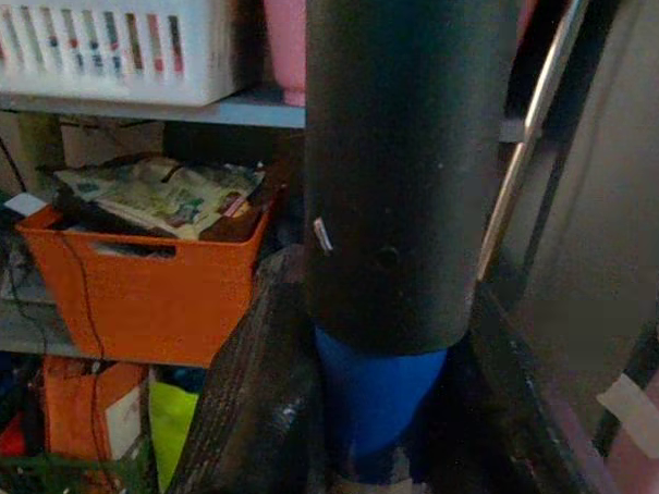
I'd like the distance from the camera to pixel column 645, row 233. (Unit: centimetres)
about 37.1 cm
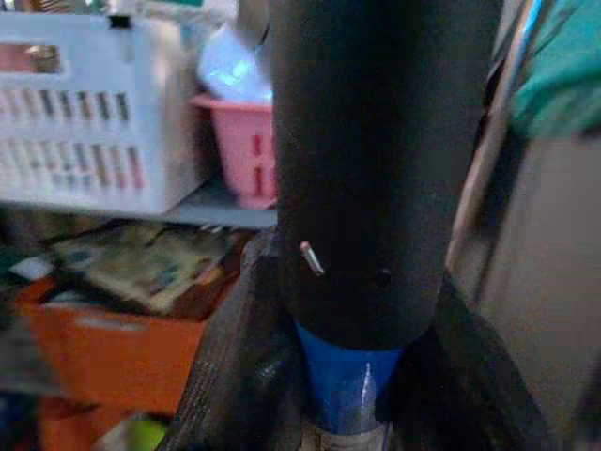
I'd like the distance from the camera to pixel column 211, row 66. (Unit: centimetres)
about 39.4 cm
